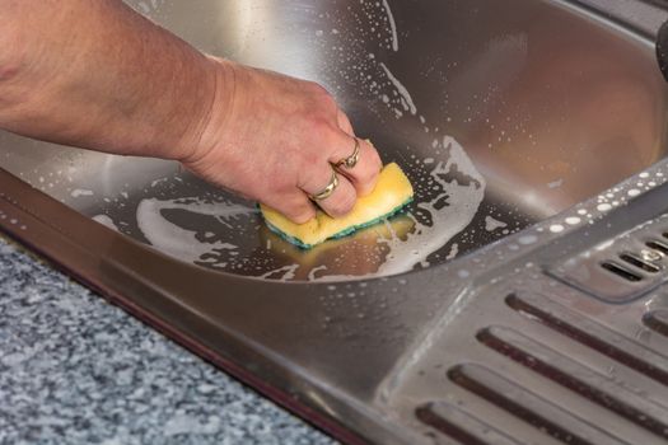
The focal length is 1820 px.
What's the depth to the yellow sponge in mm? Just the number.
1155
